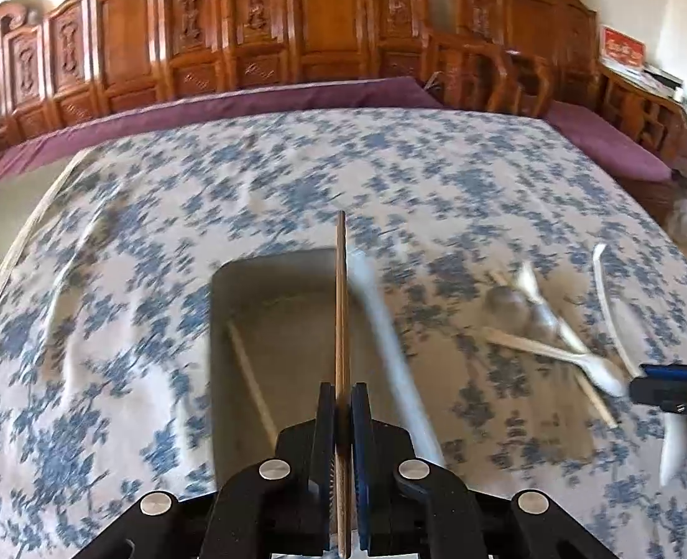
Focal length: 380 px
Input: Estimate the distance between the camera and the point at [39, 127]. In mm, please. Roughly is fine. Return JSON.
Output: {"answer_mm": 1051}
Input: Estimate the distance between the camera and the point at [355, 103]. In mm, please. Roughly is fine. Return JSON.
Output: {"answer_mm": 1026}
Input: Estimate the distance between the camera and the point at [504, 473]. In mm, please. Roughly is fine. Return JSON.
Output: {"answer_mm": 227}
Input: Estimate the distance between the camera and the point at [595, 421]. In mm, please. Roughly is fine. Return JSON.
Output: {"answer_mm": 251}
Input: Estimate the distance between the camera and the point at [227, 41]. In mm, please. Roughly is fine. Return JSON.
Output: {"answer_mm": 1071}
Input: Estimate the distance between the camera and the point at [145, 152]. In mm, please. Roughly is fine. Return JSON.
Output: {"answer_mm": 563}
